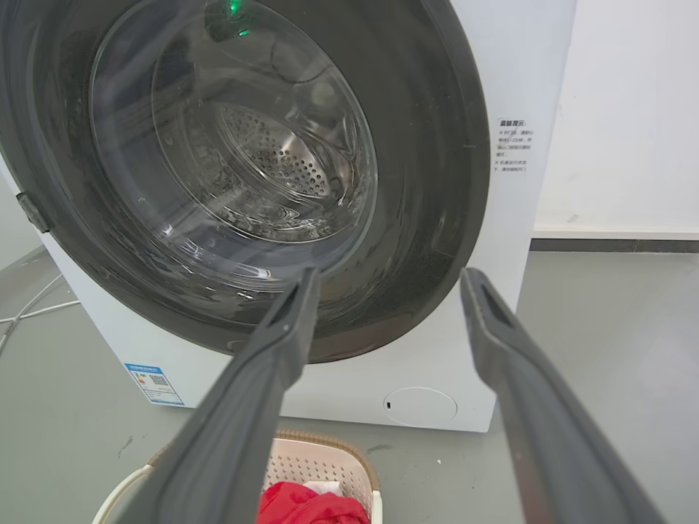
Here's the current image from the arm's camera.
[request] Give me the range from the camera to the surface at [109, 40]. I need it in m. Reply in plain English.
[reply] The range from the camera to the surface at [109, 40] is 0.334 metres.
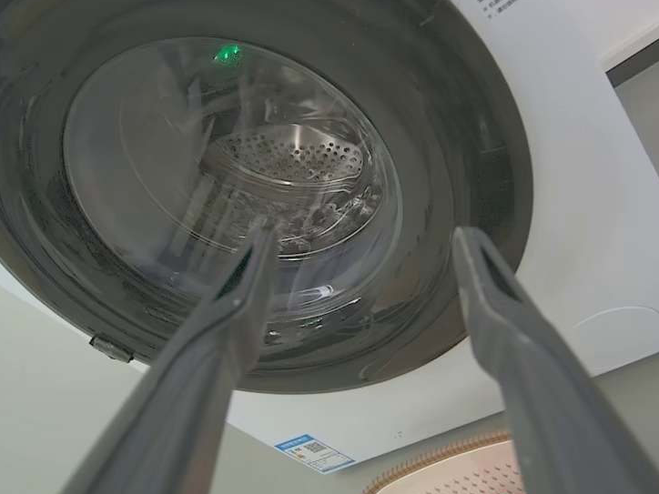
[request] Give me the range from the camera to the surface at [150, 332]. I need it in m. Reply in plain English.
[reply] The range from the camera to the surface at [150, 332] is 0.515 metres.
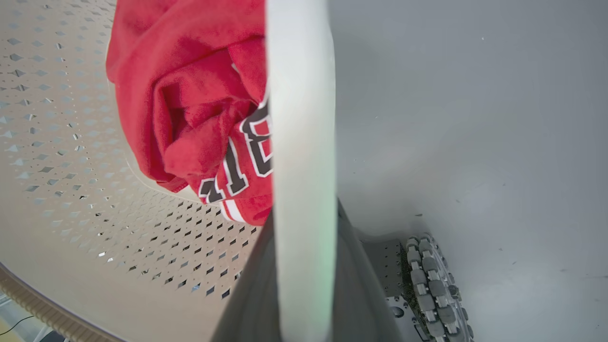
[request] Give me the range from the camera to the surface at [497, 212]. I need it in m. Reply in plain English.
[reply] The range from the camera to the surface at [497, 212] is 0.386 metres.
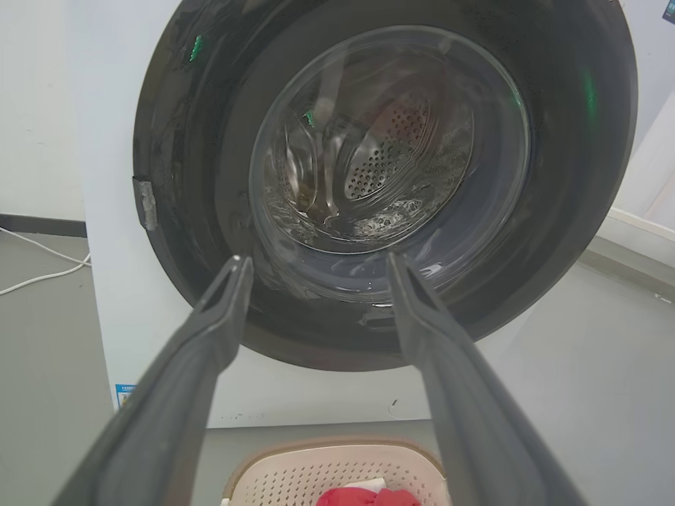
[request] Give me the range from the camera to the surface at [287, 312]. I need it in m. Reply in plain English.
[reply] The range from the camera to the surface at [287, 312] is 0.422 metres.
